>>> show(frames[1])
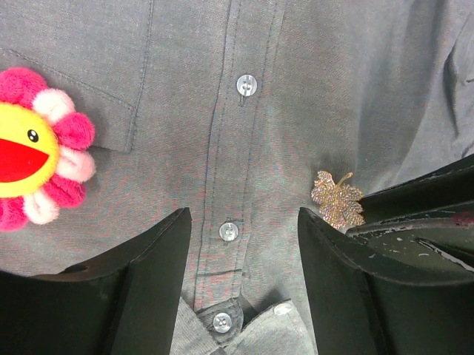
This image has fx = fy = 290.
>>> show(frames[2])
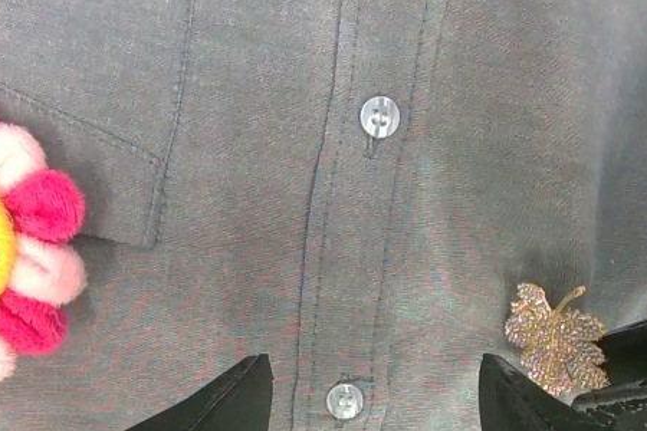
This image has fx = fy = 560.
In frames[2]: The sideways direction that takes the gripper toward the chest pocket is left.
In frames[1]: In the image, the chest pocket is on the left.
